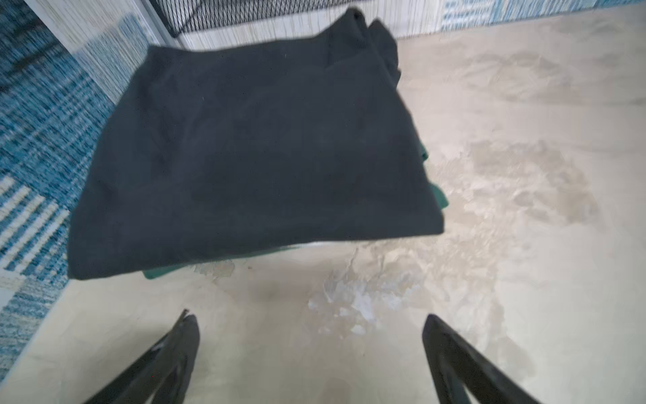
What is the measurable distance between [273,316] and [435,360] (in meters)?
0.114

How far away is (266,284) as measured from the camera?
18.1 centimetres

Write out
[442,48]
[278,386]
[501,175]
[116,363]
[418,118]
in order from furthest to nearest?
[442,48], [418,118], [501,175], [116,363], [278,386]

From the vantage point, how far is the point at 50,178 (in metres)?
0.245

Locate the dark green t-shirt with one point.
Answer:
[438, 199]

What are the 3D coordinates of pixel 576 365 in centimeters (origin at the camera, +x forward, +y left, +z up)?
(12.5, -14.6, -8.7)

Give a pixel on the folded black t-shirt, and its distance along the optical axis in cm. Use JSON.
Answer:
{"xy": [245, 146], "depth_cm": 19.6}

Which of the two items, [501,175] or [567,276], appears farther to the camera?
[501,175]

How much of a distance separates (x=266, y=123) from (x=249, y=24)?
0.908 feet

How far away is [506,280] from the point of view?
15.4cm

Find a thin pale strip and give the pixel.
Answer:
[314,244]

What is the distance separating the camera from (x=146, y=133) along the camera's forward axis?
24.7 cm

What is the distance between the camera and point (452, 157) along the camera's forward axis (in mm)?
219

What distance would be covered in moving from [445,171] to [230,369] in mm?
231

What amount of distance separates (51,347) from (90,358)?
0.044 meters

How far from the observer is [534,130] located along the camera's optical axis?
0.721ft

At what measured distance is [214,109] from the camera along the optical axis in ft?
0.794

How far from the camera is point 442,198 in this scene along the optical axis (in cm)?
18.9

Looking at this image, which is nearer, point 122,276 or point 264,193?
point 264,193

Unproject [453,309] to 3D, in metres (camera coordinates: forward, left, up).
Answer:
(0.150, -0.094, -0.070)
